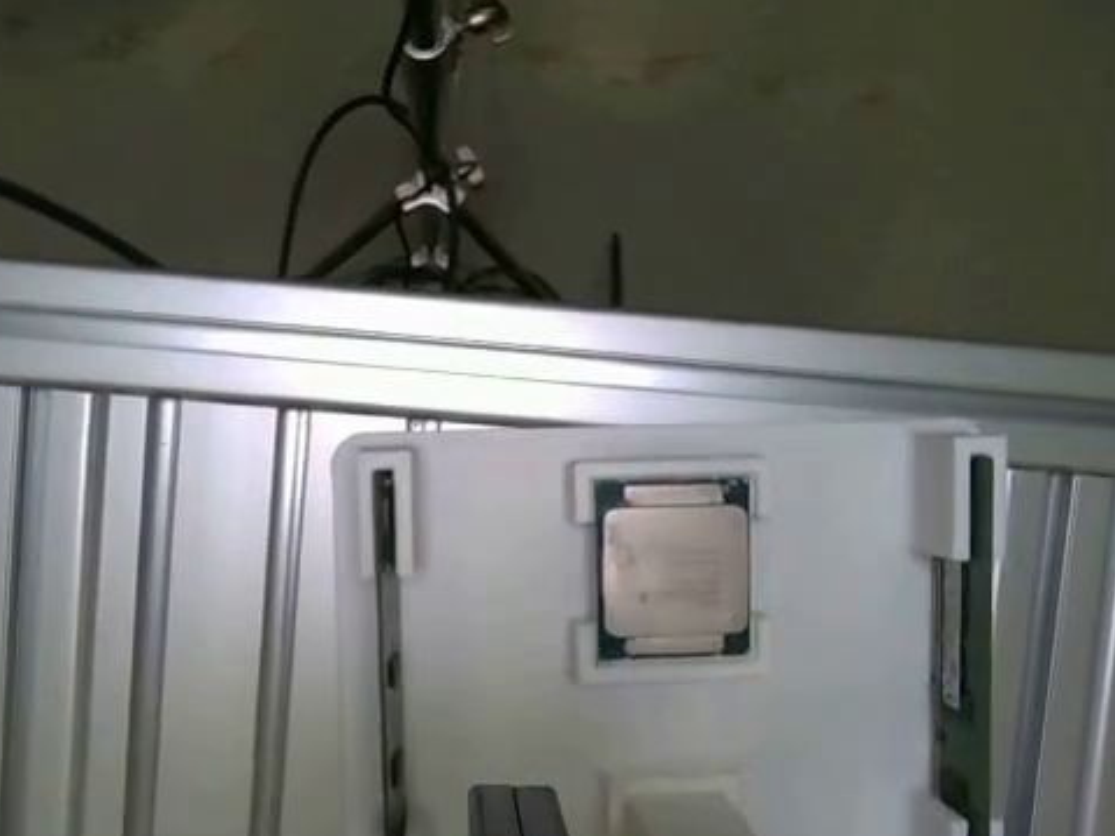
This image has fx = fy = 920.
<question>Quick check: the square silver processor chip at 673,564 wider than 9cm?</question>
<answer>No</answer>
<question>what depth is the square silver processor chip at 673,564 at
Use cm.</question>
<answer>~26.2cm</answer>
